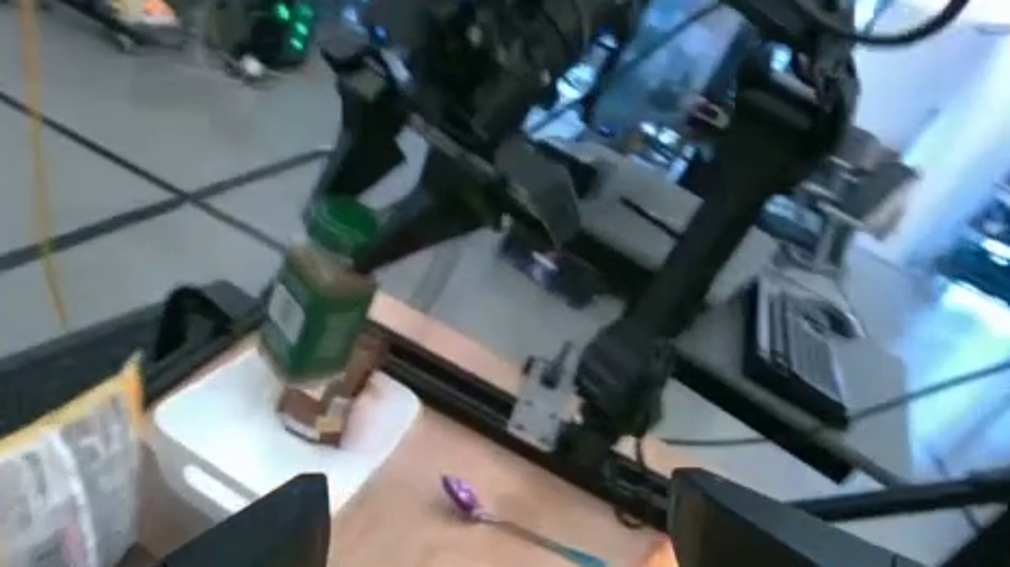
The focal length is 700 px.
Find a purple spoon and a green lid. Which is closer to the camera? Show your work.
Purple spoon: at (459, 492), depth ≈ 61.9 cm
Green lid: at (344, 223), depth ≈ 36.0 cm
Depths: 36.0 < 61.9
Closer to the camera: green lid
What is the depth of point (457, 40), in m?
0.308
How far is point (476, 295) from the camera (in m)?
2.967
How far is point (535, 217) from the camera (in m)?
0.350
